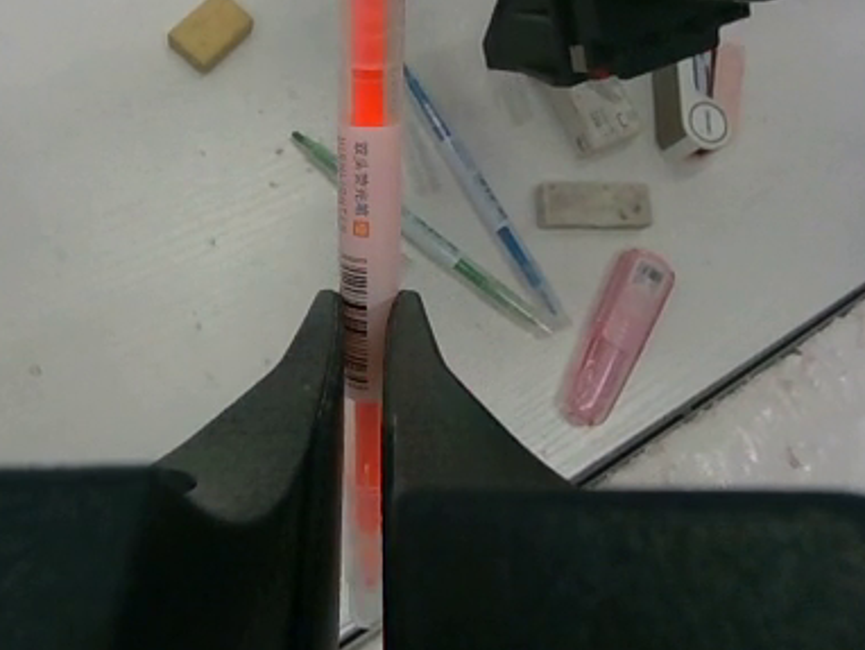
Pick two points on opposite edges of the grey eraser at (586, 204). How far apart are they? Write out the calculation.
True span ≈ 5.6 cm
Endpoints: (537, 204), (651, 204)
Span in the image = 651 - 537 = 114 px
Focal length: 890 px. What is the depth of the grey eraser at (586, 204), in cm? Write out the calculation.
Distance = focal length · true span / span in the image = 890 · 5.6 / 114 = 43.7 cm
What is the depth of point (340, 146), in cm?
12.8
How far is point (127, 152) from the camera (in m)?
0.380
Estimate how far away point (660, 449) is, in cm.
39.2
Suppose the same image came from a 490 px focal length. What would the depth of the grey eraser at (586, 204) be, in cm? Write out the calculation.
Distance = focal length · true span / span in the image = 490 · 5.6 / 114 = 24.1 cm
